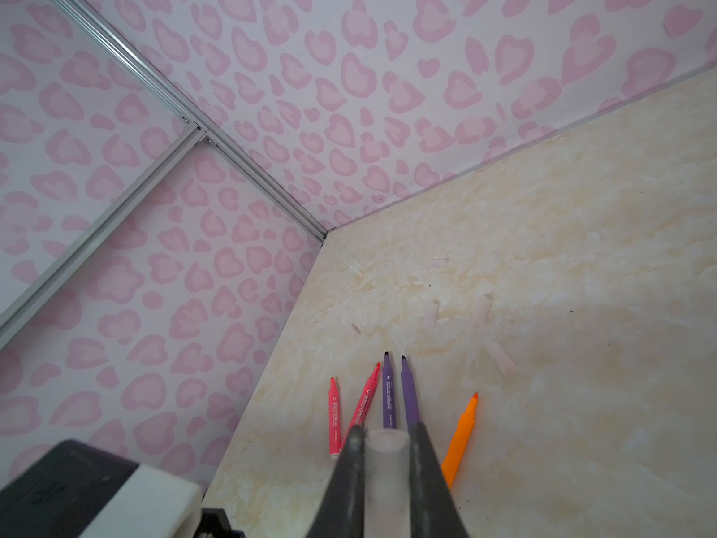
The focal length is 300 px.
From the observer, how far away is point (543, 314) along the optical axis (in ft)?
1.062

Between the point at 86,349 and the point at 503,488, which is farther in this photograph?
the point at 86,349

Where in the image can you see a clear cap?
(387, 470)

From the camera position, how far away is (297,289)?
90.3 cm

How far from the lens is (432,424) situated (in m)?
0.347

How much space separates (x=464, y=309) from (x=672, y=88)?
15.08 inches

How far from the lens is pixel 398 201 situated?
74.1 centimetres

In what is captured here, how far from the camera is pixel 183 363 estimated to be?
2.267ft

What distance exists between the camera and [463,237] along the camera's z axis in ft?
1.590

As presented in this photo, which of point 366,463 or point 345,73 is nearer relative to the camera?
point 366,463

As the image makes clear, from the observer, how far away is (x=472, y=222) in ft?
1.611

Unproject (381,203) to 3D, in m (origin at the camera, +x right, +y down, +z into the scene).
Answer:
(0.063, -0.160, 0.784)

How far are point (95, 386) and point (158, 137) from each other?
0.496 m

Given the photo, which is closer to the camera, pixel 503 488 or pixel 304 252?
pixel 503 488

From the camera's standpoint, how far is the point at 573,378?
0.271 meters

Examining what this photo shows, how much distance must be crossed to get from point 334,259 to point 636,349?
62.1cm

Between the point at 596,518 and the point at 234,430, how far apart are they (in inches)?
28.43

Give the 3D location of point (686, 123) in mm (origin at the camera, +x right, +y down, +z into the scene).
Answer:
(389, -162, 323)
